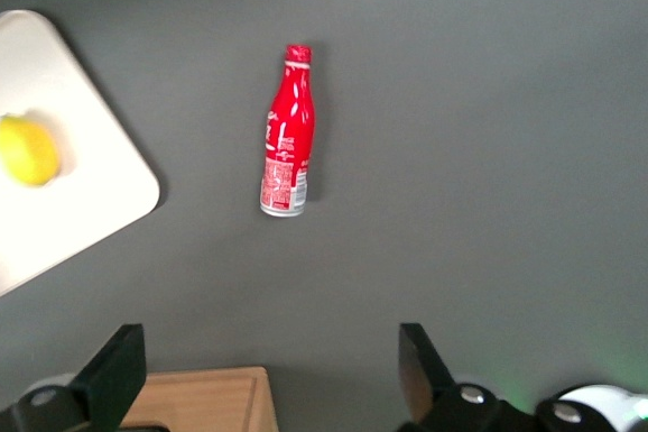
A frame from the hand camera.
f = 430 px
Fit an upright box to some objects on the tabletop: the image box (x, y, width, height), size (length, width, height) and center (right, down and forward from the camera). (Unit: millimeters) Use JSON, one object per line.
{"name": "red bottle", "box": [260, 45, 55, 172], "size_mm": [176, 47, 57], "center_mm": [-37, -92, 463]}

